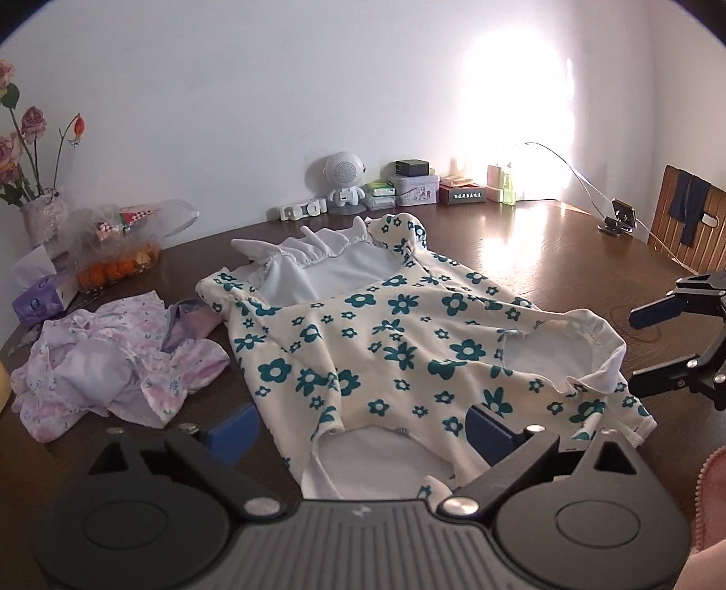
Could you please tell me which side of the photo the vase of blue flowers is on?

The left side, but the flowers are pink.

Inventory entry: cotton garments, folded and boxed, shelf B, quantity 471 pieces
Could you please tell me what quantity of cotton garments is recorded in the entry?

471 pieces

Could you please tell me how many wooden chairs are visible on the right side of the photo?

One chair

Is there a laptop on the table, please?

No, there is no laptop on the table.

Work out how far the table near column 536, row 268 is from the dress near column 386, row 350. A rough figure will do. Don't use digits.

Two hundred eighty-five millimetres.

